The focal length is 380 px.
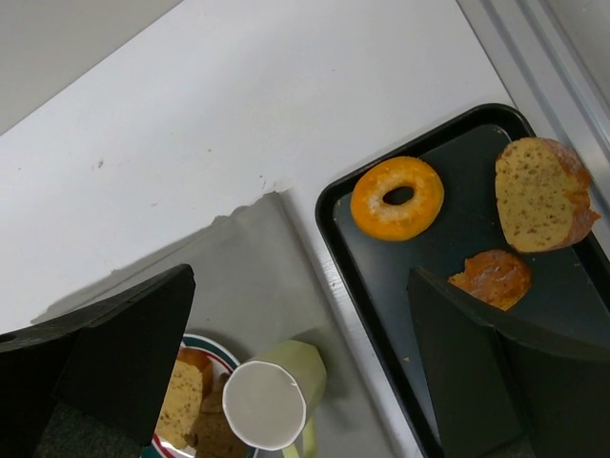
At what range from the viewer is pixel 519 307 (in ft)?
1.264

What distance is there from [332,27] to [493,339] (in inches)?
18.34

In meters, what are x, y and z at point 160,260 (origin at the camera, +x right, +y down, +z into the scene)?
(-0.211, 0.047, 0.515)

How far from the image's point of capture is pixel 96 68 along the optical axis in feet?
1.878

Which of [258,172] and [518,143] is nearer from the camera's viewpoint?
[518,143]

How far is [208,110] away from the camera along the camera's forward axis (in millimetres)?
508

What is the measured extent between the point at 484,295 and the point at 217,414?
0.325m

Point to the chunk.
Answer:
(216,432)

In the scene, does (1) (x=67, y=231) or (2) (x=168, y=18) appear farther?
(1) (x=67, y=231)

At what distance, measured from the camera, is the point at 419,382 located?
0.413 meters

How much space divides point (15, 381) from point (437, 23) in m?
0.476

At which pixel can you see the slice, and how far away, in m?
[182,402], 0.463 m

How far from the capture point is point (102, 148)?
0.563m

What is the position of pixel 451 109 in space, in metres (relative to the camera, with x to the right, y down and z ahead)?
(0.152, -0.129, 0.411)

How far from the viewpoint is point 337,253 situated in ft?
1.431

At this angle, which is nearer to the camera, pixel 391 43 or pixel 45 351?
pixel 45 351

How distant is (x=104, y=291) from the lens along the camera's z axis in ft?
1.787

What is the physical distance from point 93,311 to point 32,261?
2.100 feet

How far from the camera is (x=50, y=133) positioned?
599 mm
